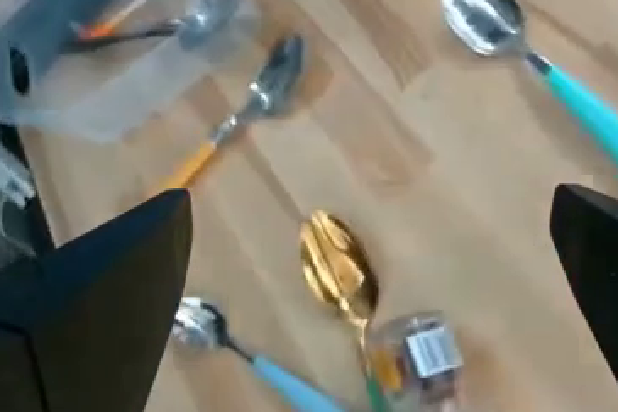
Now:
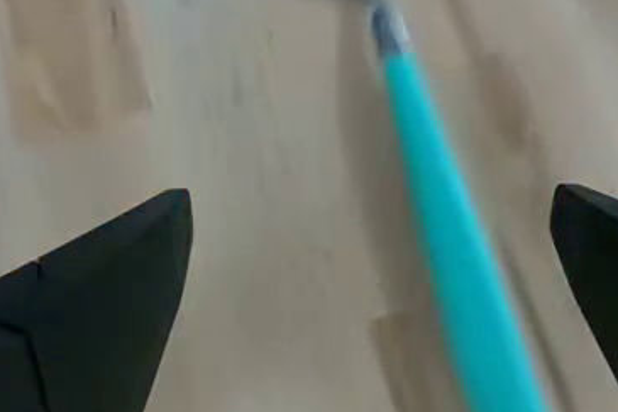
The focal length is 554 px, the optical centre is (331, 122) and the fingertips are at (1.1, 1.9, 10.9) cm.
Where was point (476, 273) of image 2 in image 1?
out of view
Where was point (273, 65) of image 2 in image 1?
[487, 107]
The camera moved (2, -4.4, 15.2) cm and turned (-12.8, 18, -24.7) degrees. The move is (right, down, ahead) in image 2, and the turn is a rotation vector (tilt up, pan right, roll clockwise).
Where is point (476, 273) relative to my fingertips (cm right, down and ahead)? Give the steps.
In image 1: out of view, so can't triangulate
Estimated depth ≈ 15.0 cm
Right of the camera = (x - centre x) · depth / focal length = (476 - 331) · 15.0 / 554 = 3.9 cm
Down from the camera = (y - centre y) · depth / focal length = (273 - 122) · 15.0 / 554 = 4.1 cm
From the fingertips = (right, down, depth) - fingertips = (3.9, 4.1, 15.0) - (1.1, 1.9, 10.9) = (2.8, 2.2, 4.1) cm
Between the fingers? no
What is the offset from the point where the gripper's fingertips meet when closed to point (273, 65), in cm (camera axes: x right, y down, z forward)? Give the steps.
In image 1: (487, 107)
Lens distortion: small
Corrected for the turn = (487, 107) rotated by (12.8, -18, 24.7) degrees = (333, 16)
Shift in x = 333 - 273 = 60 px
Pixels from centre = 333 - 331 = 2 px
Depth = (focal length · move right - pixels from centre · move ahead) / shift = (554 · 2 - 2 · 15.2) / 60 = (1108 - 30.4) / 60 = 1077.6 / 60 = 18.0 cm
Right of the camera = (x - centre x) · depth / focal length = (273 - 331) · 18.0 / 554 = -1.9 cm
Down from the camera = (y - centre y) · depth / focal length = (65 - 122) · 18.0 / 554 = -1.9 cm
From the fingertips = (right, down, depth) - fingertips = (-1.9, -1.9, 18.0) - (1.1, 1.9, 10.9) = (-3.0, -3.8, 7.1) cm
Between the fingers? no
